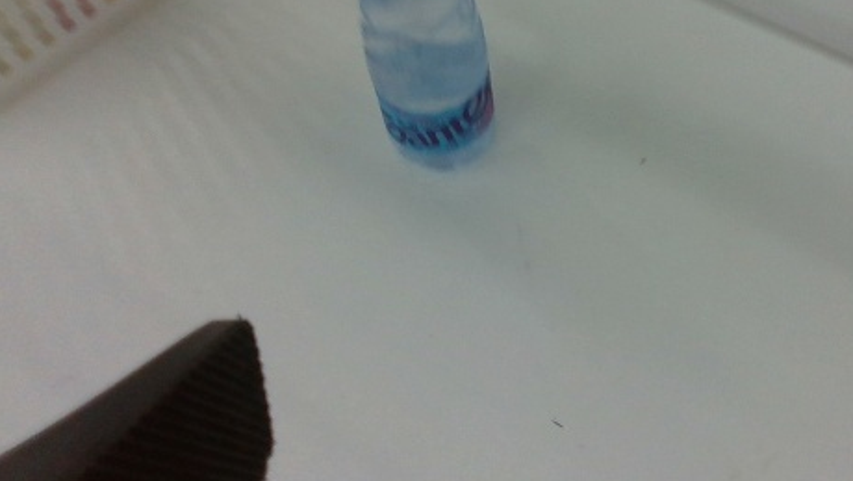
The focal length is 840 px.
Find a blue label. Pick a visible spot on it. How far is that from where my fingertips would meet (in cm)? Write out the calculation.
Where the fingertips would meet: at (598, 394), depth: about 11.9 cm
Blue label: at (442, 132), depth: about 47.6 cm
Ahead = object depth - fingertip depth = 47.6 - 11.9 = 35.7 cm
Right of the fingertips: about -6.7 cm
Down from the fingertips: about -5.2 cm
Distance = sqrt(ahead^2 + right^2 + down^2) = sqrt(35.7^2 + (-6.7)^2 + (-5.2)^2) = 36.7 cm
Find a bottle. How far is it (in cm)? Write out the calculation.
Location: (421, 23)
Opposite edges: (364, 37), (480, 19)
Span in pixels = sqrt((480 - 364)^2 + (37 - 19)^2) = 117 px
Physical span: about 6.2 cm
Depth = focal length * physical span / span in pixels = 840 * 6.2 / 117 = 44.5 cm
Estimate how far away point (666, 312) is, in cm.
45.7
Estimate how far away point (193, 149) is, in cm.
51.6
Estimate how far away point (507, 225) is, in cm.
48.8
